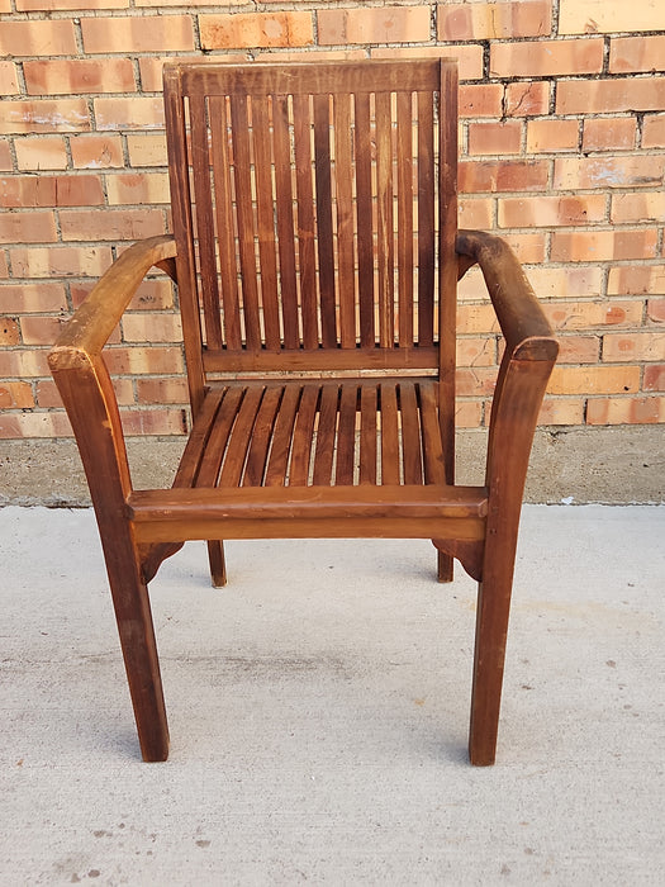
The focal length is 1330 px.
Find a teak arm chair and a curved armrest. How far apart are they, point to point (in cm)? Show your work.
Teak arm chair: pixel (313, 344), depth ~ 214.0 cm
Curved armrest: pixel (112, 298), depth ~ 180.0 cm
Gap across the image ~ 27.0 cm
Depth gap = 214.0 - 180.0 = 34.0 cm
Straight-line distance = sqrt(gap across the image**2 + depth gap**2) = sqrt(27.0**2 + 34.0**2) = 43.4 cm
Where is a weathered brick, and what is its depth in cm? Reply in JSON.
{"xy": [138, 34], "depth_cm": 230.4}
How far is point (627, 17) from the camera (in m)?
2.269
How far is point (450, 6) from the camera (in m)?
2.269
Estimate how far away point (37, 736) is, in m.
1.970
